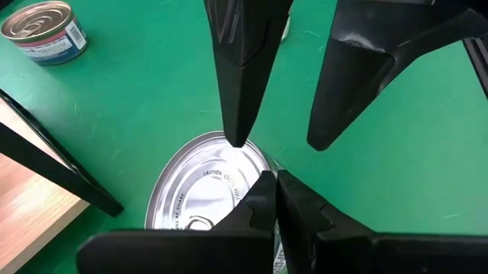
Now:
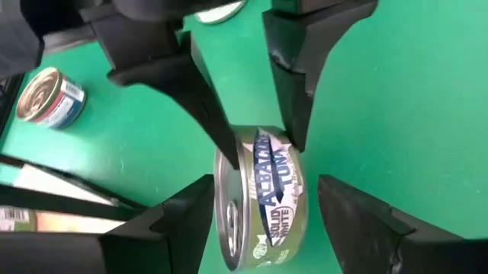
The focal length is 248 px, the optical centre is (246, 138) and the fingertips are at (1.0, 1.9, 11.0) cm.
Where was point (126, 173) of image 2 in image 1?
[94, 141]
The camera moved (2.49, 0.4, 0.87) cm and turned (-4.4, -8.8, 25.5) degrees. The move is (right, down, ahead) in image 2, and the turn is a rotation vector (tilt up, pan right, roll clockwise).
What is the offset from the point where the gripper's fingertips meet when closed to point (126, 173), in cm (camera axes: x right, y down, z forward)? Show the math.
In image 1: (94, 141)
Lens distortion: small
Without the rotation = (94, 141) rotated by (4.4, 8.8, -25.5) degrees = (152, 175)
Shift in x = 152 − 126 = 26 px
Pixels from centre = 152 − 246 = -94 px
Depth = (focal length × move right − pixels from centre × move ahead) ÷ shift = (248 × 2.49 − (-94) × 0.87) ÷ 26 = (617.52 − (-81.78)) ÷ 26 = 699.3 ÷ 26 = 26.9 cm
Right of the camera = (x − centre x) × depth ÷ focal length = (126 − 246) × 26.9 ÷ 248 = -13.0 cm
Down from the camera = (y − centre y) × depth ÷ focal length = (173 − 138) × 26.9 ÷ 248 = 3.8 cm
Offset = (right, down, depth) − fingertips = (-13.0, 3.8, 26.9) − (1.0, 1.9, 11.0) = (-14.0, 1.9, 15.9) cm
Would the fingertips close on that exact spot? no
